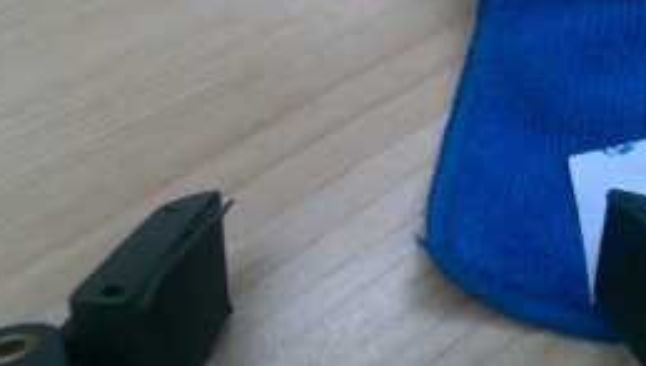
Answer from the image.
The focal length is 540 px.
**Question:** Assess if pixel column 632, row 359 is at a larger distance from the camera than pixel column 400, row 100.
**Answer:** no

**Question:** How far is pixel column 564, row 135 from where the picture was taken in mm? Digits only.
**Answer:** 121

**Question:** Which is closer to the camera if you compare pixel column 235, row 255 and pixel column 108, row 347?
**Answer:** pixel column 108, row 347

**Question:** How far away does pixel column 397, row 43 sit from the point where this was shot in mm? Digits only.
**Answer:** 140

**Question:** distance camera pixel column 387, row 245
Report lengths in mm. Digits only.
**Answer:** 114

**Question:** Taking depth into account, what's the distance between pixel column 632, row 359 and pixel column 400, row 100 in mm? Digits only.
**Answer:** 75

